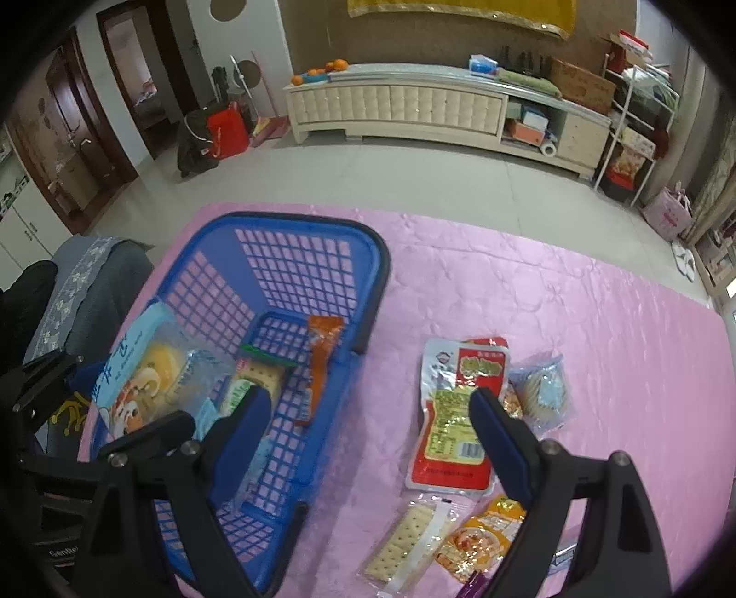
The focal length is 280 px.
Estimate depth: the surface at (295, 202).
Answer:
42.9 in
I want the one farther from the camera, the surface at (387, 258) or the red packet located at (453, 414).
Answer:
the red packet located at (453, 414)
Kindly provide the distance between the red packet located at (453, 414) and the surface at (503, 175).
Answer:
49.3 in
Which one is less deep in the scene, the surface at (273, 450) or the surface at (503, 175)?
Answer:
the surface at (273, 450)
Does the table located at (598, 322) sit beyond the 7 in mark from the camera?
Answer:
yes
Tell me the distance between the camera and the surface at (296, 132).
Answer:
51.9 in
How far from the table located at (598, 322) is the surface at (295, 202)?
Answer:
44.3 in
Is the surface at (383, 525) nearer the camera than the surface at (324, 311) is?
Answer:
yes
